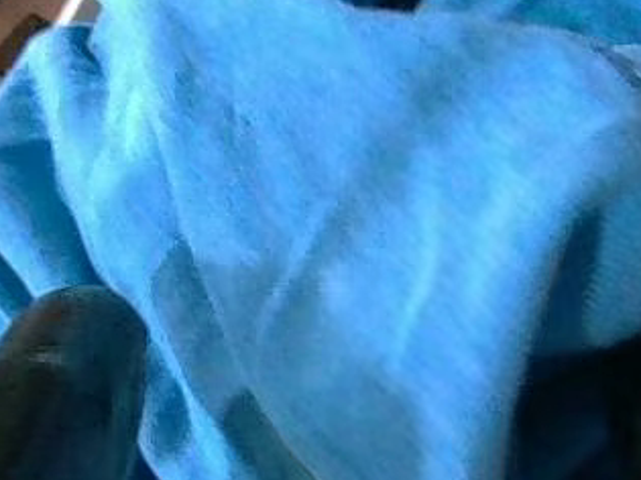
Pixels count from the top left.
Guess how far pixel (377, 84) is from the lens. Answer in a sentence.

The z-distance from the camera to pixel (377, 84) is 9.0 centimetres.

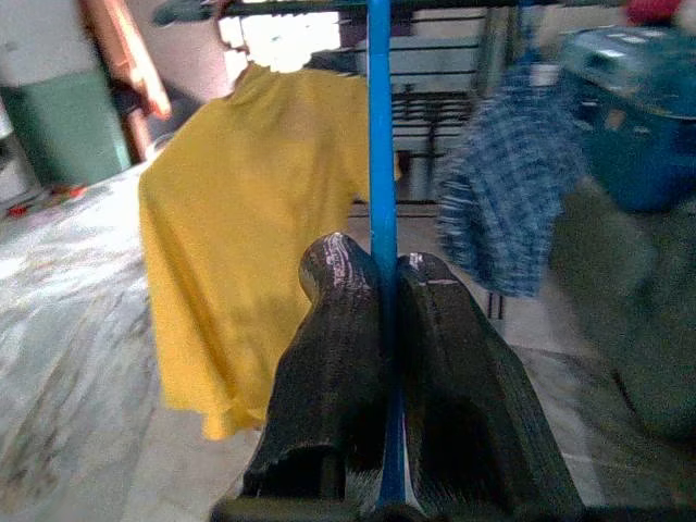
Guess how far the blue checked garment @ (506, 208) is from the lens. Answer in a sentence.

The z-distance from the camera to the blue checked garment @ (506, 208) is 51.8 centimetres.

